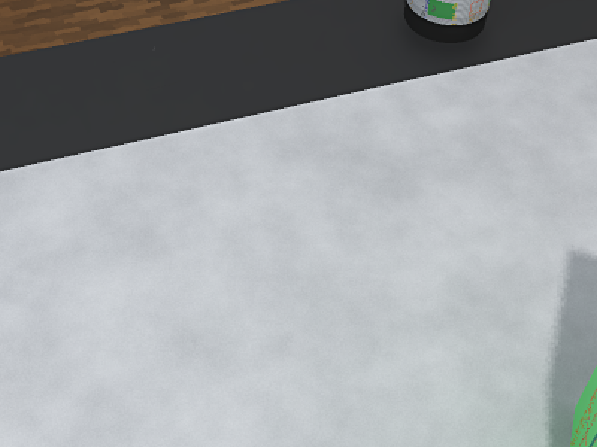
### Tell me how far into the scene the spot at pixel (458, 24) sits, measured from the camera. Spell it out.
Five hundred ninety-nine millimetres.

### How far does the spot at pixel (27, 228) lie from the point of view of this shot? Spell it out.
Five hundred five millimetres.

### Where along the depth axis is the spot at pixel (402, 374), counting from the camera? Spell it out.
Four hundred forty-eight millimetres.

### distance camera the spot at pixel (409, 298)
Spell it out.
Four hundred seventy-seven millimetres.

### Which is closest to the camera between the spot at pixel (452, 423) and the spot at pixel (373, 57)?
The spot at pixel (452, 423).

### Let me know the depth of the spot at pixel (421, 313). Spell it out.
Four hundred seventy-one millimetres.

